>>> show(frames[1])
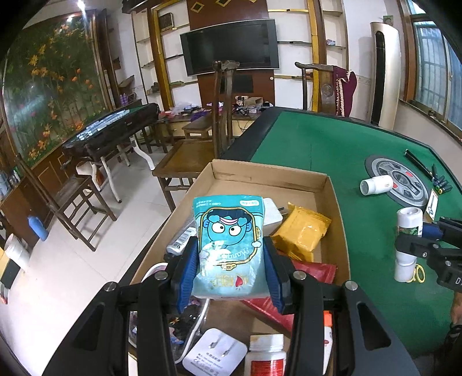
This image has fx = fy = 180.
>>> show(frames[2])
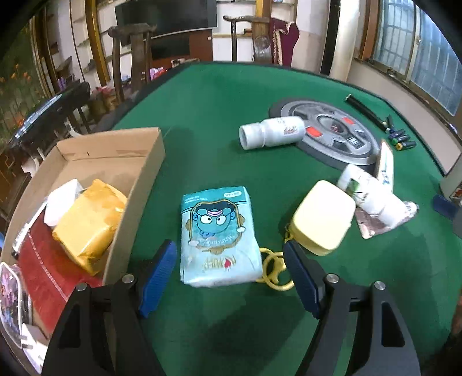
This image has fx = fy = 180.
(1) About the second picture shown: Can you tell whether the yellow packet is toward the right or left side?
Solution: Left.
